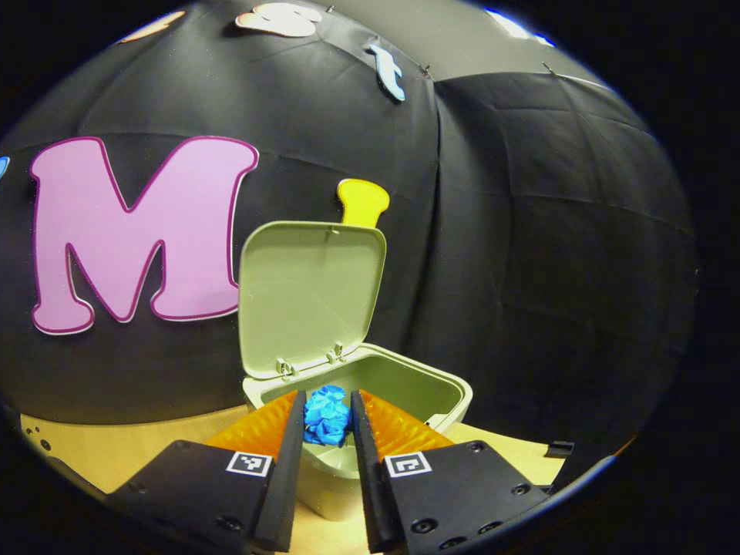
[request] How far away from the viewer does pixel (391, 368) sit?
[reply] 31.7 cm.
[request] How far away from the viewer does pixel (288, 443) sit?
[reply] 7.2 cm.
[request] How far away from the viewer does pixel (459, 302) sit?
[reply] 76.7 cm.
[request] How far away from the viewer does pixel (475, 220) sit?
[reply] 74.3 cm.
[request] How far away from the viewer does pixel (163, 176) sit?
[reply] 20.9 cm.
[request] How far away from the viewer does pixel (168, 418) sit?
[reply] 27.5 cm.
